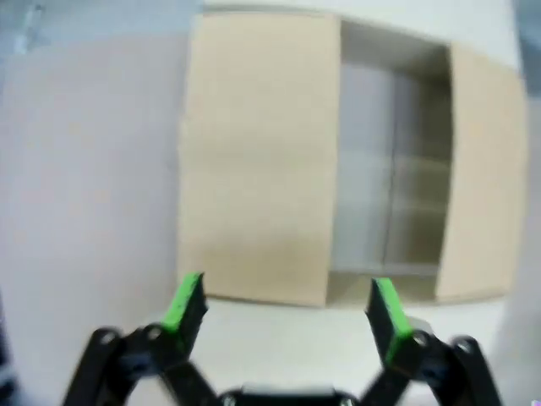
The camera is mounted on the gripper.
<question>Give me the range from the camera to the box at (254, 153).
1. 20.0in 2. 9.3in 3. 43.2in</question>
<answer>2.</answer>
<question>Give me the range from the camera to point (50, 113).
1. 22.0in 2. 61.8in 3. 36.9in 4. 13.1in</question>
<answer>4.</answer>
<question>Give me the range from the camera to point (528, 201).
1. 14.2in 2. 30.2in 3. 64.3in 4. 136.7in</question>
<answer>1.</answer>
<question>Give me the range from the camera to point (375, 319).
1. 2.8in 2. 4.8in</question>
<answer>2.</answer>
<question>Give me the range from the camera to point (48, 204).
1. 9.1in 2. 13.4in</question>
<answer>2.</answer>
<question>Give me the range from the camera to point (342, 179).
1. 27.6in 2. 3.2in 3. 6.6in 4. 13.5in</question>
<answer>4.</answer>
